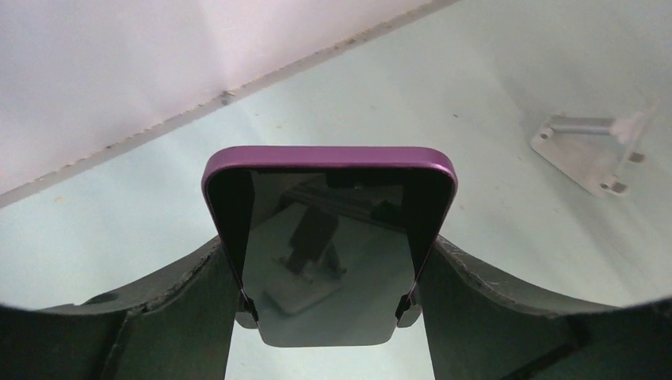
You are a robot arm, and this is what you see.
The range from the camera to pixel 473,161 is 42.0cm.
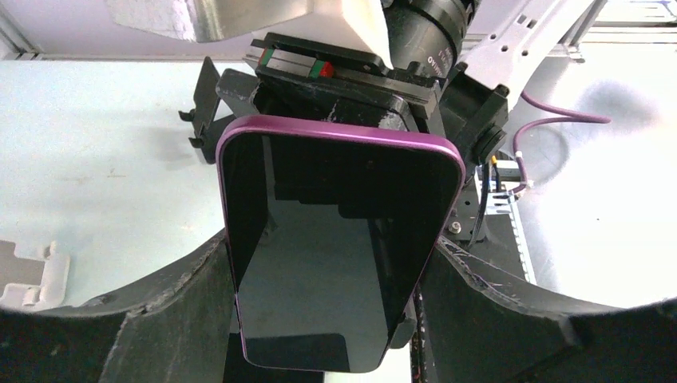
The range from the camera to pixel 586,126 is 50.2cm.
